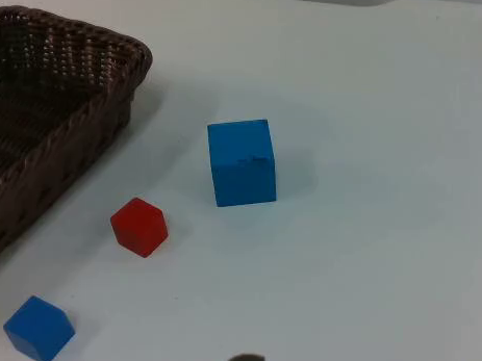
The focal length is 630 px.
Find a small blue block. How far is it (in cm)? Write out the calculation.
Location: (39, 329)
Edges: (19, 351), (58, 308)
Size in pixels = sqrt((58 - 19)^2 + (351 - 308)^2) = 58 px
Real size: about 3.9 cm
Depth = focal length * real size / size in pixels = 630 * 3.9 / 58 = 42.4 cm
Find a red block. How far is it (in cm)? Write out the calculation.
Location: (138, 224)
Edges: (121, 208), (158, 245)
Size in pixels = sqrt((158 - 121)^2 + (245 - 208)^2) = 52 px
Real size: about 3.9 cm
Depth = focal length * real size / size in pixels = 630 * 3.9 / 52 = 47.2 cm
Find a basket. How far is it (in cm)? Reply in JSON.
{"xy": [50, 81], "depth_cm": 60.7}
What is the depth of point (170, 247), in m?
0.493
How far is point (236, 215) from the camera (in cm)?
51.3
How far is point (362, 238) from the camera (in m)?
0.496
